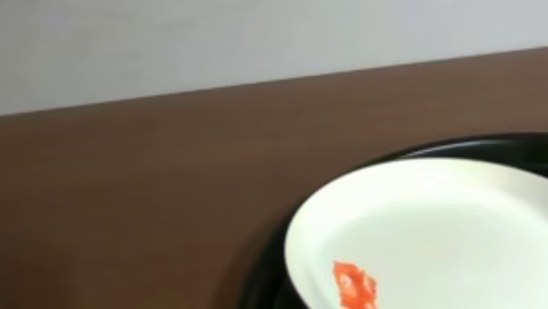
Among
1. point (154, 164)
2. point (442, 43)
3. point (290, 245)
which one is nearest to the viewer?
point (290, 245)

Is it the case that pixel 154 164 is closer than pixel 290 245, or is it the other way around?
pixel 290 245

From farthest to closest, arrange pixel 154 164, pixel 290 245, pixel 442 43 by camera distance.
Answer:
pixel 442 43 > pixel 154 164 > pixel 290 245

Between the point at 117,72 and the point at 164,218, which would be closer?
the point at 164,218

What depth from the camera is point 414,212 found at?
1.356 feet

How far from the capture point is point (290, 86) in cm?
61.7

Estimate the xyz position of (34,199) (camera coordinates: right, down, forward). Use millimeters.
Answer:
(-182, 34, 466)

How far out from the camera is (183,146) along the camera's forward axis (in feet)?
1.715

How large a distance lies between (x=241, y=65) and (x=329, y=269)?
310 mm

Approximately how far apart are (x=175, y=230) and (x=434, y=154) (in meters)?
0.187

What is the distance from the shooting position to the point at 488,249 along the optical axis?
1.246ft

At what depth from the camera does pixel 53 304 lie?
36.2 centimetres

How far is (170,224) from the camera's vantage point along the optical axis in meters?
0.427

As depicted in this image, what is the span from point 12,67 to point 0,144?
0.086 meters

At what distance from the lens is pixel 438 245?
0.384 metres

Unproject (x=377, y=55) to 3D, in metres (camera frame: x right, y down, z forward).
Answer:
(0.103, -0.099, 0.644)

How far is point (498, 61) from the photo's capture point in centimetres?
63.9

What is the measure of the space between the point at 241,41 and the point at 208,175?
0.186 m

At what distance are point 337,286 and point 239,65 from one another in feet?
1.066

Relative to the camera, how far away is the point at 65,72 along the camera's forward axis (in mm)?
603

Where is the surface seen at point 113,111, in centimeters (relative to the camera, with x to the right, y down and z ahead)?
(-15.4, -4.1, 59.5)

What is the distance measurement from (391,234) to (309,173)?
0.314ft

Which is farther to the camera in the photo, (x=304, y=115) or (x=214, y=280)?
(x=304, y=115)
